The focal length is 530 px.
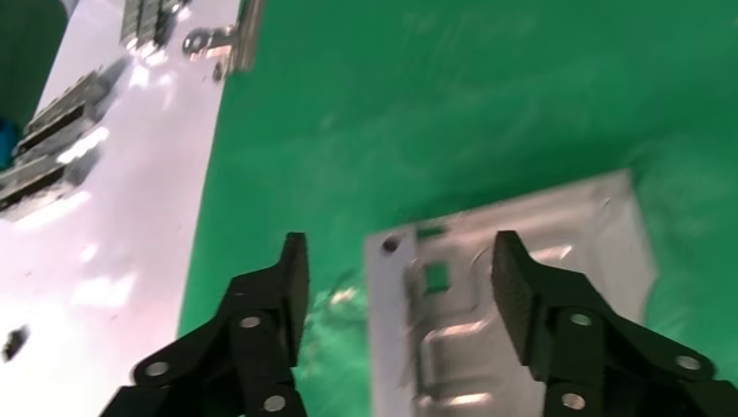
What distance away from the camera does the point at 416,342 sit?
0.23 metres

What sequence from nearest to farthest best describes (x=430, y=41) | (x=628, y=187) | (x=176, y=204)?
(x=628, y=187) → (x=430, y=41) → (x=176, y=204)

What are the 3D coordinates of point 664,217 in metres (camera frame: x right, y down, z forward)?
(0.117, 0.004, 0.209)

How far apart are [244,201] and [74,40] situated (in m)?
0.63

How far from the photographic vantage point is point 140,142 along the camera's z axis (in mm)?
594

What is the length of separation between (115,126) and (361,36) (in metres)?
0.42

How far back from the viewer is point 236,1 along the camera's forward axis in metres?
0.62

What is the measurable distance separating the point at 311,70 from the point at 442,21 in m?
0.09

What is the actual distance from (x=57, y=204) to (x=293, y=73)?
0.43 m

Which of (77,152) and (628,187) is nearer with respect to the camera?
(628,187)

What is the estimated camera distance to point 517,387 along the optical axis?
0.664ft

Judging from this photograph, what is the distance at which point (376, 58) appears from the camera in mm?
321

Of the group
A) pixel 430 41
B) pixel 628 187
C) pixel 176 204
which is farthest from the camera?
pixel 176 204

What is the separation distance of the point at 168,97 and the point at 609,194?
521mm

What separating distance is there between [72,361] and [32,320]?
0.09 metres

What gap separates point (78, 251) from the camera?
566mm

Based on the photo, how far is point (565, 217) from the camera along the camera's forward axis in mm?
223

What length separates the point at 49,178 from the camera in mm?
613

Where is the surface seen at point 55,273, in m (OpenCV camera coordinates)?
(-0.343, 0.071, 0.568)

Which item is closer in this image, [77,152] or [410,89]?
[410,89]

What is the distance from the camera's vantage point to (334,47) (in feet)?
1.12

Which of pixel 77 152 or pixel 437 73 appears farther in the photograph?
pixel 77 152

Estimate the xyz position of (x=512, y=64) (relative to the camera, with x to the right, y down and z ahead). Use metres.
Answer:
(0.074, -0.073, 0.274)
